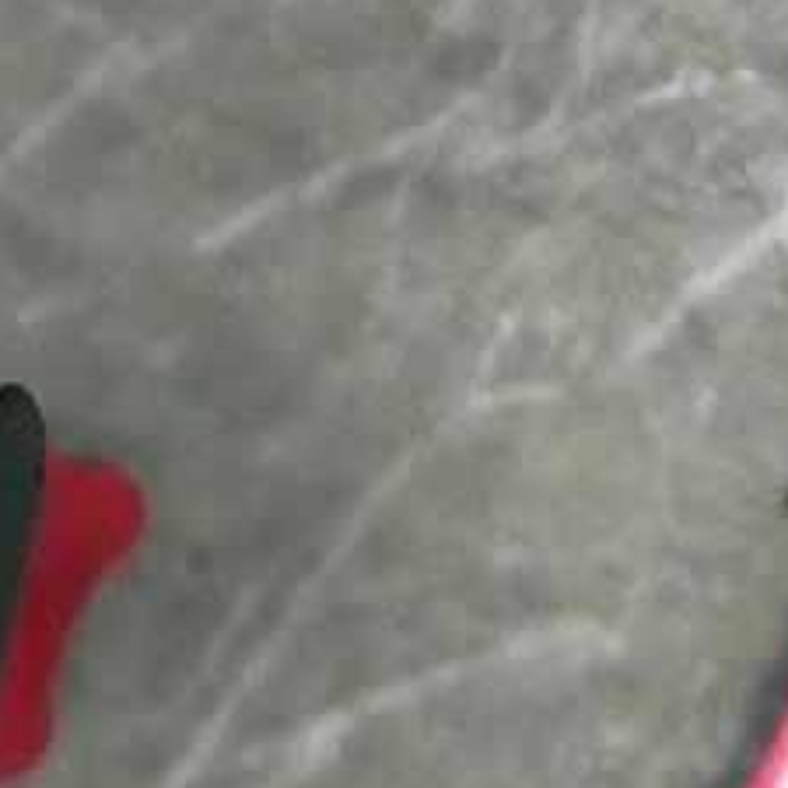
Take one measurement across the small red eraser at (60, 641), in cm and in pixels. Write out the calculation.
Real span ≈ 6.8 cm
Opposite edges: (30, 772), (101, 465)
Span in the image = √((101 − 30)² + (772 − 465)²) = 315 px
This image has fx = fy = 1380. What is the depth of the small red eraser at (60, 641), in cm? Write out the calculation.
Distance from the camera = focal length × real span / span in the image = 1380 × 6.8 / 315 = 29.8 cm
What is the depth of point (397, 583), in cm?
35.6
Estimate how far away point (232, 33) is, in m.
0.321
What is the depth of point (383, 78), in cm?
34.0
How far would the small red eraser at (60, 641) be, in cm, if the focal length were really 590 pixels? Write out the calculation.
Distance from the camera = focal length × real span / span in the image = 590 × 6.8 / 315 = 12.7 cm
